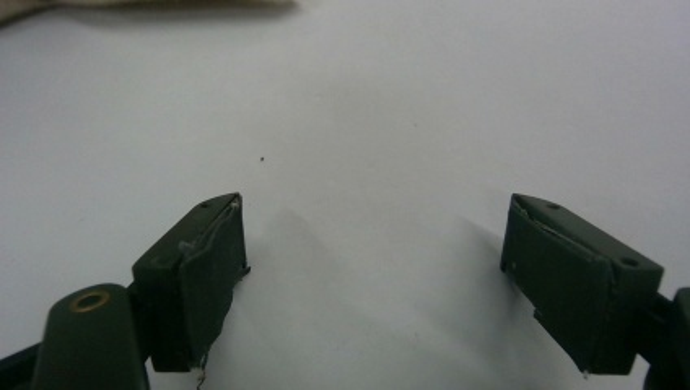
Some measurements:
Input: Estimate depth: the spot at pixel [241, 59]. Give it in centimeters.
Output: 15 centimeters
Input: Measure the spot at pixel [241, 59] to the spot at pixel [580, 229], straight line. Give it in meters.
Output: 0.13 meters
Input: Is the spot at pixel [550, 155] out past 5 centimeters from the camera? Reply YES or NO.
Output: YES
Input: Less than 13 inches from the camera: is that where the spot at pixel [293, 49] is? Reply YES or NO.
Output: YES
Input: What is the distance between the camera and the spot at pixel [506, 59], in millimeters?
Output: 147 millimeters
